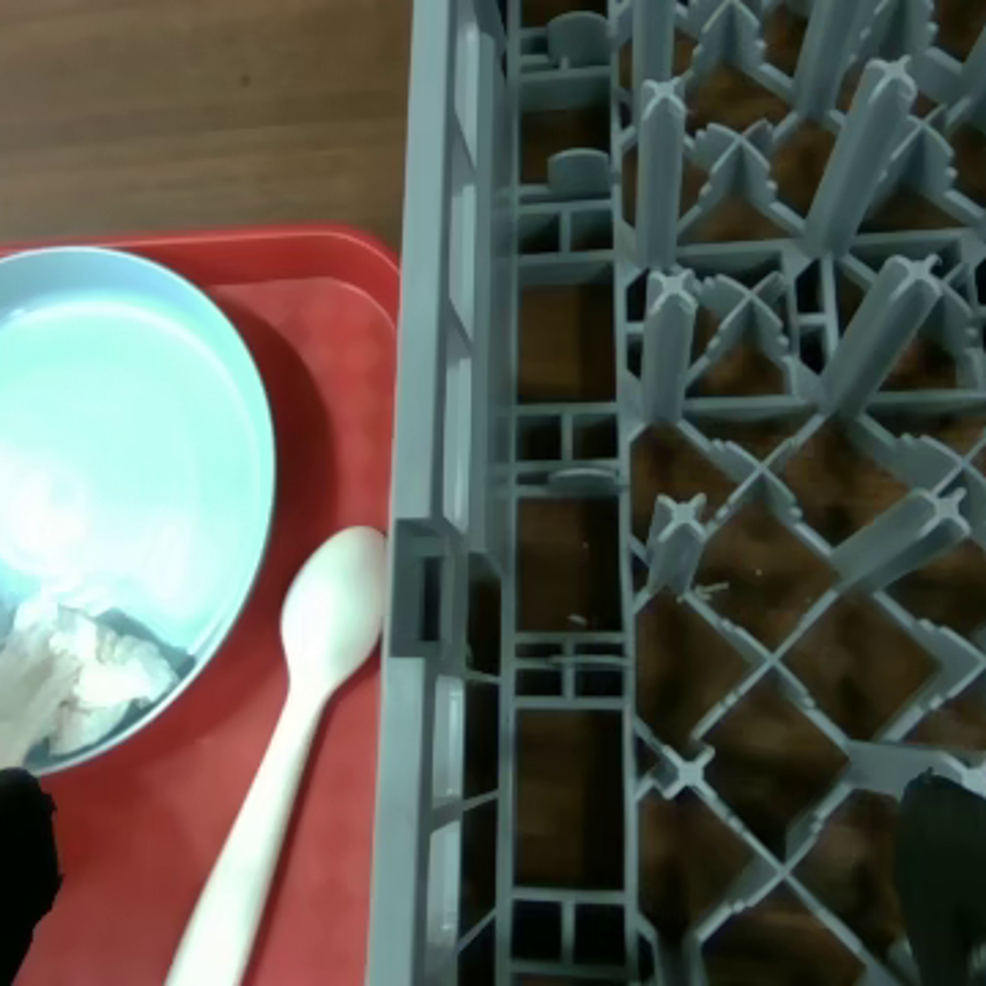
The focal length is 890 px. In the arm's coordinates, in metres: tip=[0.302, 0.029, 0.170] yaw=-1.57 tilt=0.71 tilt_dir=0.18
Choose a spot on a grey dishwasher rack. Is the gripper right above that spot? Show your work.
Grey dishwasher rack: pixel (839, 412)
Going straight down, the gripper lands at: (562, 762)
Gap right in the picture ~ 0.084 m
Gap up in the picture ~ 0.099 m
Picture right, in the arm's axes = (cos(yaw), sin(yaw)) = (cos(-1.57), sin(-1.57)) = (0.001, -1.000)
Picture up, in the arm's axes = (-sin(yaw), cos(yaw)) = (1.000, 0.001)
Move = gap right * picture right + gap up * picture up = 0.084 * (0.001, -1.000) + 0.099 * (1.000, 0.001) = (0.099, -0.084) m
Target = tip + move = (0.302, 0.029) + (0.099, -0.084) = (0.401, -0.055) m
Length of the move = sqrt(0.099**2 + (-0.084)**2) = 0.130 m
Lined up (within 0.02 m)? 0.130 >= 0.02, so no
